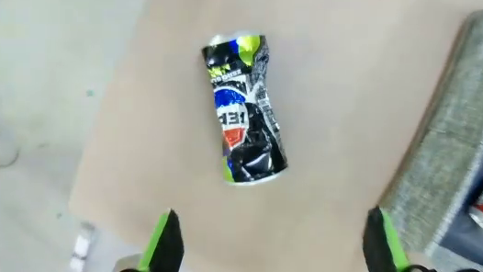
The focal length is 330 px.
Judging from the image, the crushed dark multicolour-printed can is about 107 mm long.
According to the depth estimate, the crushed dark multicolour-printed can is 241 mm from the camera.
